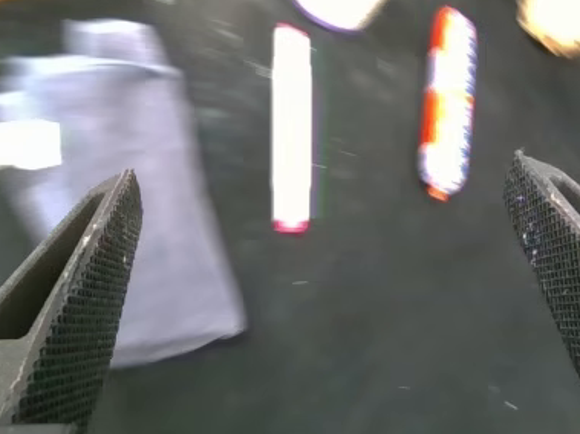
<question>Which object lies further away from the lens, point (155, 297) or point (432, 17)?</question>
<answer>point (432, 17)</answer>
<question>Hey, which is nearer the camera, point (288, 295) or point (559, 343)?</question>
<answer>point (288, 295)</answer>
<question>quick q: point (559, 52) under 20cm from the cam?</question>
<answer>no</answer>
